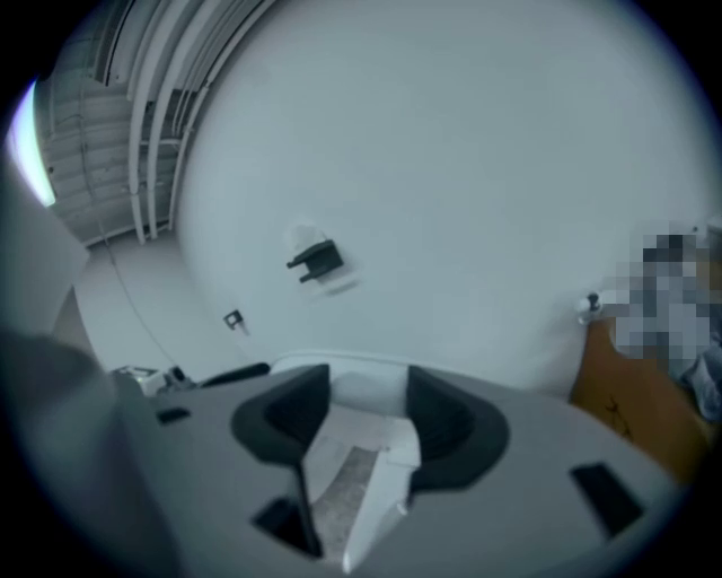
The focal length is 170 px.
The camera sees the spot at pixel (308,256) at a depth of 54.3 centimeters.
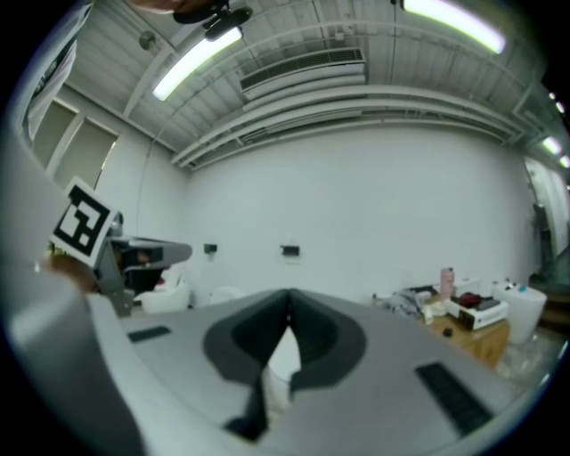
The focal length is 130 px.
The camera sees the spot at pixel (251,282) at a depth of 139.9 centimeters.
